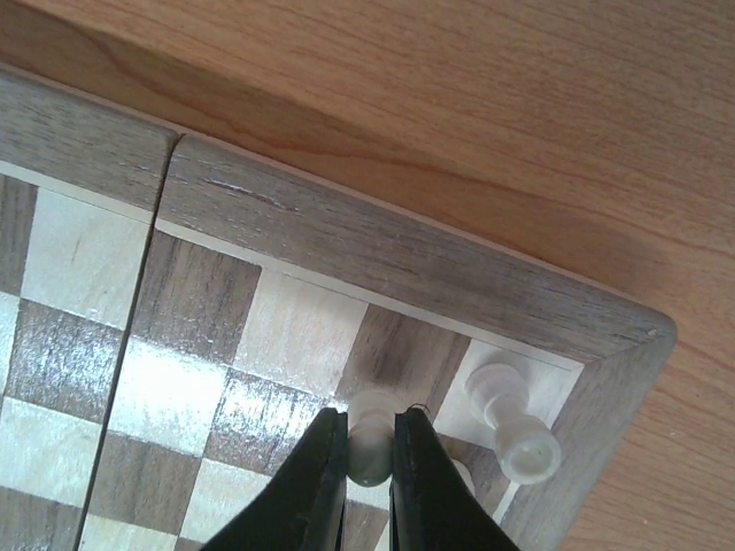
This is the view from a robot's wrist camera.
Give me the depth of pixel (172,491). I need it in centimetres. Pixel (172,491) sits 13.4 cm from the camera.
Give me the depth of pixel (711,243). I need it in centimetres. Pixel (711,243) sits 14.1 cm from the camera.
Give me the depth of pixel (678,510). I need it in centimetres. Pixel (678,510) sits 16.7 cm from the camera.
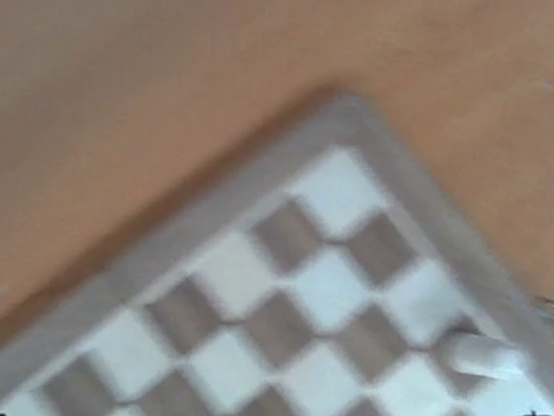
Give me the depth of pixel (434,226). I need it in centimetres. Pixel (434,226) sits 29.2 cm from the camera.
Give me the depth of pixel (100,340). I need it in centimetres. Pixel (100,340) sits 27.4 cm from the camera.
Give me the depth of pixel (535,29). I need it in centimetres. Pixel (535,29) sits 33.9 cm from the camera.
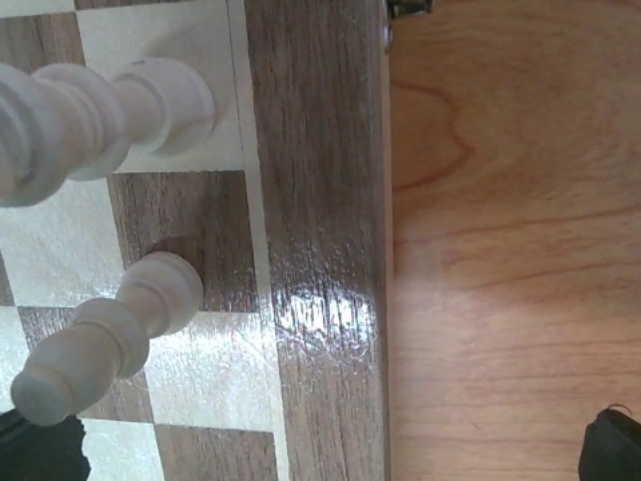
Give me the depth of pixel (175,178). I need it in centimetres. Pixel (175,178) sits 10.5 cm from the camera.
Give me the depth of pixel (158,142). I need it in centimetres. Pixel (158,142) sits 8.6 cm from the camera.
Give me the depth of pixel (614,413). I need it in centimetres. Pixel (614,413) sits 8.6 cm from the camera.
